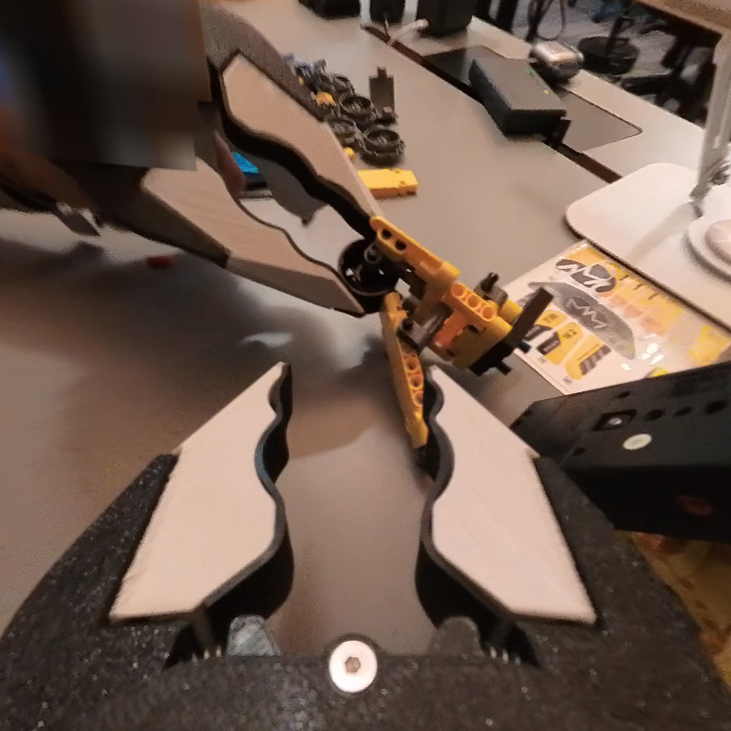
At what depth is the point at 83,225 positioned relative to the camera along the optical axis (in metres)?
0.265

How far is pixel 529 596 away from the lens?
2.39 inches

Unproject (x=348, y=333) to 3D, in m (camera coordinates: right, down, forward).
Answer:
(-0.010, -0.017, 0.245)

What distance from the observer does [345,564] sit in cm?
16.2

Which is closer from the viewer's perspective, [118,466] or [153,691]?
[153,691]

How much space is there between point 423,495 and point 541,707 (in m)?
0.141

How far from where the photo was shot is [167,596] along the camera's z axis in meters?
0.060

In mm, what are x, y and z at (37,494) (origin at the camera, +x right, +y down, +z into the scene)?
(-145, 58, 173)

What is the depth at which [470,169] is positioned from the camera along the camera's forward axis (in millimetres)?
373

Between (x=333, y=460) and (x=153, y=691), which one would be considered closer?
(x=153, y=691)

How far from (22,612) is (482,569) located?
0.077 metres

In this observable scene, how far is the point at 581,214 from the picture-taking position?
331 millimetres

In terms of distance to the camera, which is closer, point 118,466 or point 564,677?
point 564,677

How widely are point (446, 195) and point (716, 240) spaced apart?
0.195 meters

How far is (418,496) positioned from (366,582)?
0.147 ft

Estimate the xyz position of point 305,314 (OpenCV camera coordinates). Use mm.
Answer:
(-37, -29, 253)

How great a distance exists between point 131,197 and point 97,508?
0.129m

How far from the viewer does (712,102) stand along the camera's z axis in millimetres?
282

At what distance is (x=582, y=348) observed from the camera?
248 millimetres

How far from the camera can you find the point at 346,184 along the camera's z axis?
191 mm

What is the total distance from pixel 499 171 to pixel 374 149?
110 millimetres
